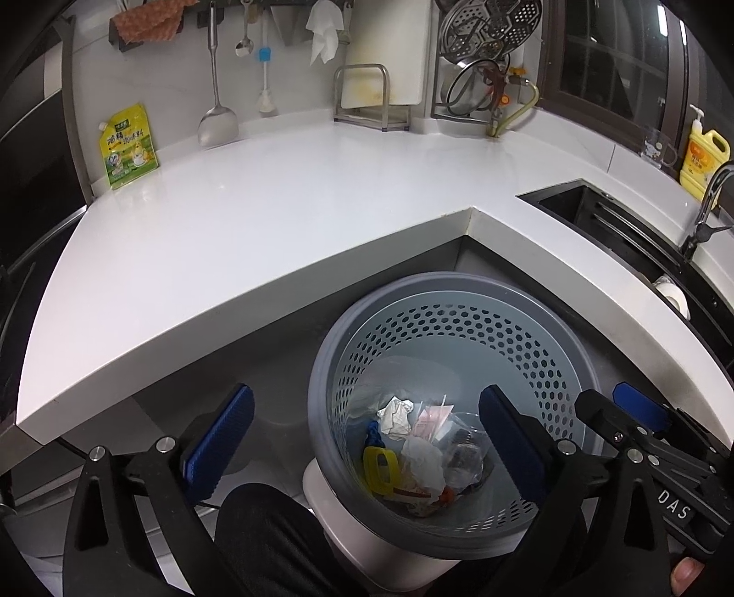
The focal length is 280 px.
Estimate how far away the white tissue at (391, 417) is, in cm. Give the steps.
Real size ≈ 4.4 cm
Edges: (377, 416), (407, 419)
Size in pixels = √((407 − 377)² + (419 − 416)²) = 30 px
Distance = focal length × real size ÷ size in pixels = 280 × 4.4 ÷ 30 = 41.1 cm
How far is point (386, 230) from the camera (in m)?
0.222
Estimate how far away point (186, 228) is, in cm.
22.8
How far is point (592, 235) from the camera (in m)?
0.494
